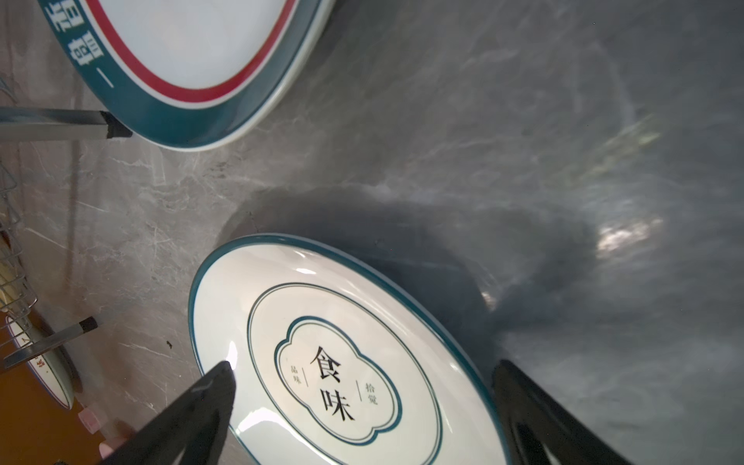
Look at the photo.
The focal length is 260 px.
- How close are the fingertips to the cream plate located at (360, 386), distance-wise in millimeters? Use a full sentence.
- Measured from the fingertips, the cream plate located at (360, 386) is 61 millimetres away.
